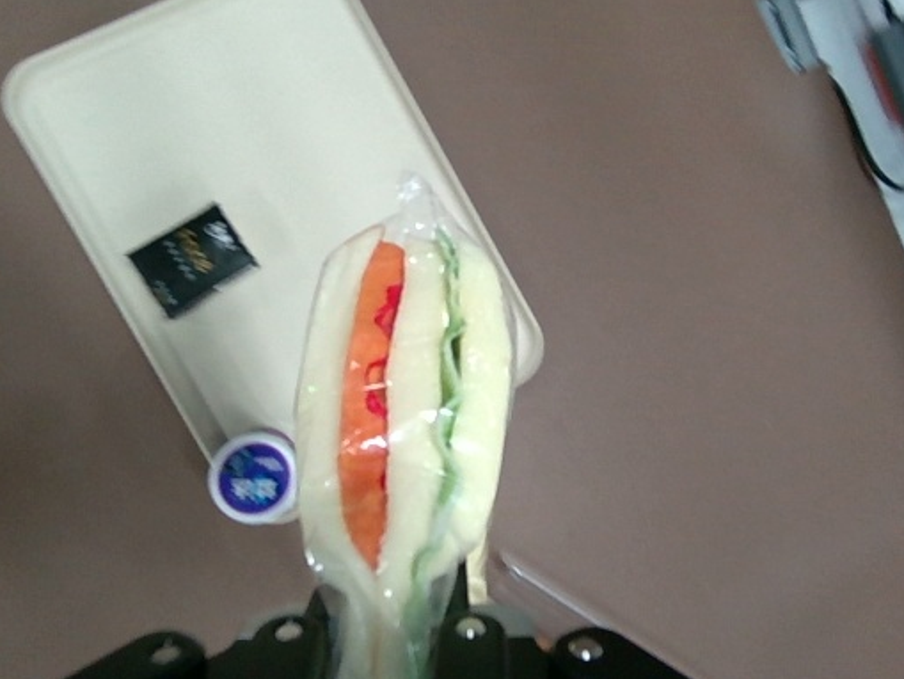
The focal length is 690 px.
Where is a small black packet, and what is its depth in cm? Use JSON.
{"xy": [196, 255], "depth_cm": 48.1}
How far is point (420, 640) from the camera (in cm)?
11.8
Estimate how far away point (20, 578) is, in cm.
47.5
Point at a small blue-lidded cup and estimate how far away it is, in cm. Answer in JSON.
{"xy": [254, 463], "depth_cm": 42.9}
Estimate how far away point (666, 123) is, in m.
0.59
